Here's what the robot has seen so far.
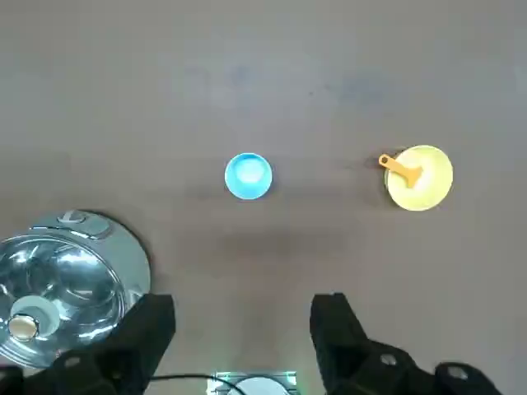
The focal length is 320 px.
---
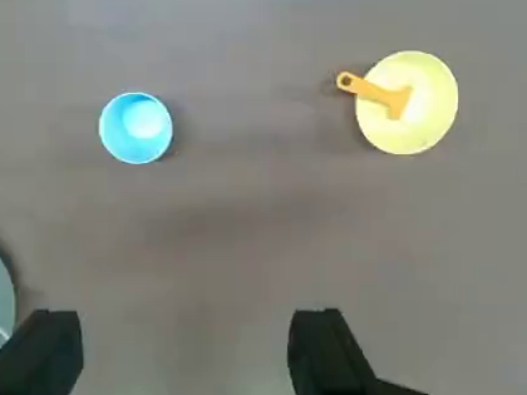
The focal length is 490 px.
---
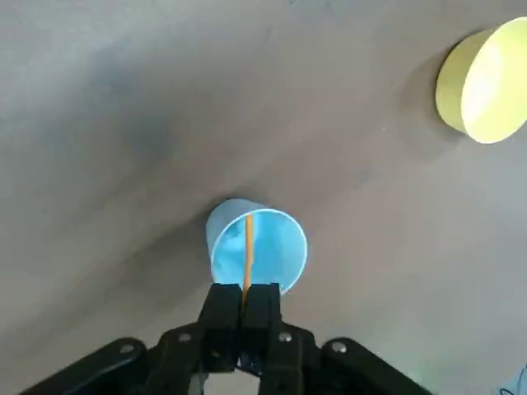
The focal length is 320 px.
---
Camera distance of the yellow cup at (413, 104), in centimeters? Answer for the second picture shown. About 60.6 cm
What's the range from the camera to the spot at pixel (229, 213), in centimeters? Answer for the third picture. About 26.9 cm
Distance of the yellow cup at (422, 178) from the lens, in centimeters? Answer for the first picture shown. About 60.5 cm
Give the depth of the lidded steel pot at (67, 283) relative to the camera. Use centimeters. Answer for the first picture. About 58.9 cm
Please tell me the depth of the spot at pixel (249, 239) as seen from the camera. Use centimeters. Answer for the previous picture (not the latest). About 64.0 cm
